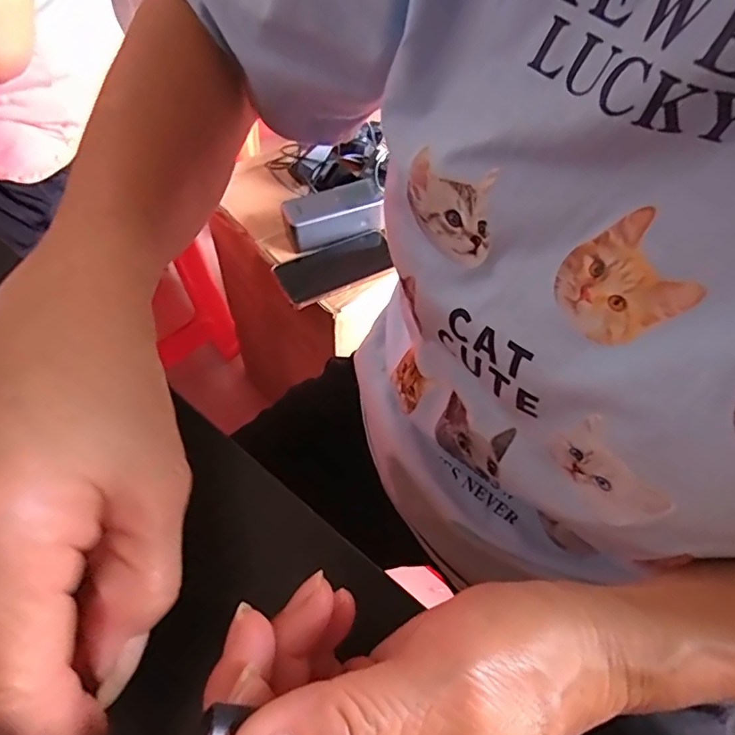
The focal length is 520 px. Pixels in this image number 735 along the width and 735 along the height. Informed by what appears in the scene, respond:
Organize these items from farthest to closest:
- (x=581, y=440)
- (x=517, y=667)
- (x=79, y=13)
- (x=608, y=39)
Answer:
1. (x=79, y=13)
2. (x=581, y=440)
3. (x=608, y=39)
4. (x=517, y=667)

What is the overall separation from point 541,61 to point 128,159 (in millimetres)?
170

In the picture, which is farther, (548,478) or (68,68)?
(68,68)

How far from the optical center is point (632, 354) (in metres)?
0.189

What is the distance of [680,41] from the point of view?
14.9 cm

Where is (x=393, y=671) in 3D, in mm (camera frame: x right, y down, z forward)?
(6, 75, 129)

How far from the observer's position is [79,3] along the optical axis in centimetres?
64.2

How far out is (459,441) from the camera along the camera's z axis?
280mm

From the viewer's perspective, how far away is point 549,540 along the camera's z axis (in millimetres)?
298

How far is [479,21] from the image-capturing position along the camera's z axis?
19.4cm

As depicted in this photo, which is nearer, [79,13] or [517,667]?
[517,667]

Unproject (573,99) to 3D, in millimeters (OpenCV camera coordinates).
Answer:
(69, -89, 175)

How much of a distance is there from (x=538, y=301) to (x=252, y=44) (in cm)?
18.7

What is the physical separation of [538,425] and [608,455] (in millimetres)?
33

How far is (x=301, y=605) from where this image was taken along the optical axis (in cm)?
16.8

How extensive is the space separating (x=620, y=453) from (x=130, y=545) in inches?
6.94

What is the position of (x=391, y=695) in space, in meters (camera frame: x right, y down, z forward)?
(0.006, 0.078, 0.124)

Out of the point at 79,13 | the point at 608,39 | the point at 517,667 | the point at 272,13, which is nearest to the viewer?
the point at 517,667

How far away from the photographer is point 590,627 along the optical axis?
159mm

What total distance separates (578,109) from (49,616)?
212 millimetres

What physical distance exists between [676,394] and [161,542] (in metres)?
0.175

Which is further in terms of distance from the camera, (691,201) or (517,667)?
(691,201)

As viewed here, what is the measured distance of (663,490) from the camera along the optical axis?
7.76 inches
